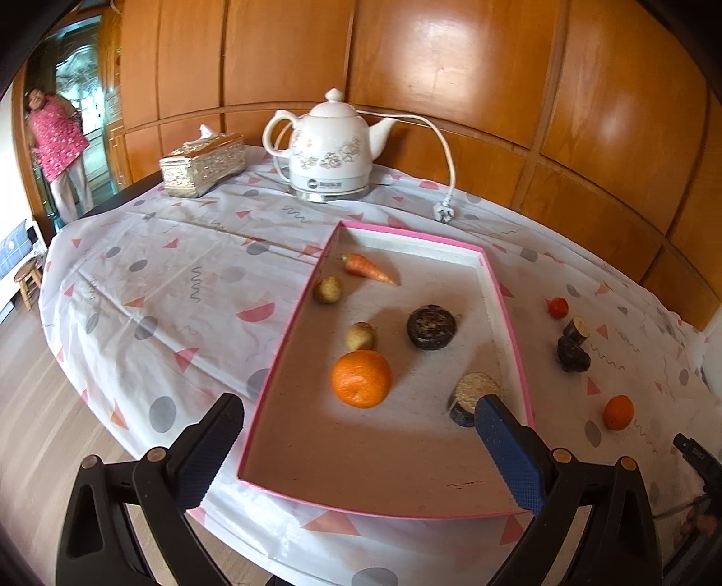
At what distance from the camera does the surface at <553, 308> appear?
11.6 inches.
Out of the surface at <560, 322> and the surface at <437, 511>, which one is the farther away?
The surface at <560, 322>.
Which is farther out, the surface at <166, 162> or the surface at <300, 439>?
The surface at <166, 162>.
